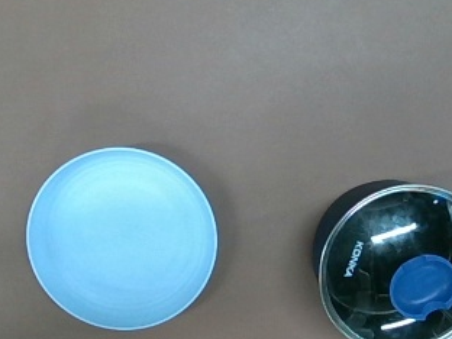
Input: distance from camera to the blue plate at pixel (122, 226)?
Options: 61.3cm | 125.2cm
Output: 61.3cm
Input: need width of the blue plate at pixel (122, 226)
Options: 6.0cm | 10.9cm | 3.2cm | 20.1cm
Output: 20.1cm
